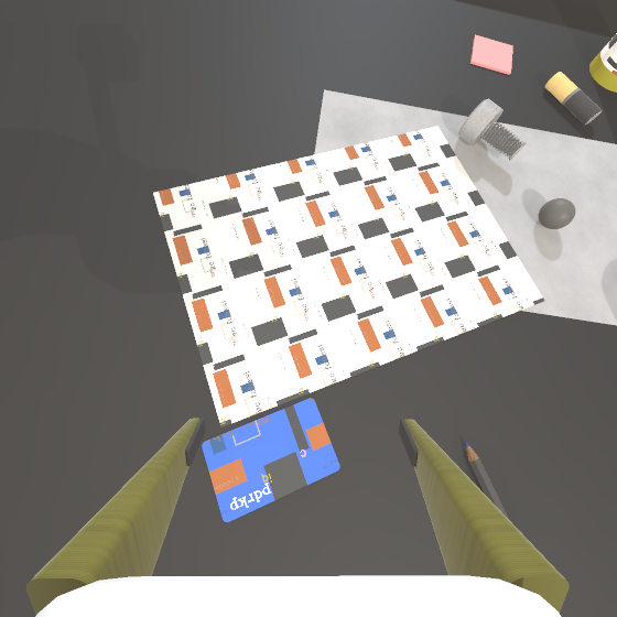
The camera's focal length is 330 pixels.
Which direction and how far sideways to align the fingertips with the card? Report lengths in m. Answer in a sentence.
It comes to 0.024m left.
Which direction and how far sideways to align the fingertips with the bolt? Report lengths in m. Answer in a sentence.
It comes to 0.183m right.
Which direction and how far sideways to align the fingertips with the ball? Report lengths in m. Answer in a sentence.
It comes to 0.231m right.
Which direction and how far sideways to align the fingertips with the sheet of paper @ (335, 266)? Report lengths in m. Answer in a sentence.
It comes to 0.028m right.
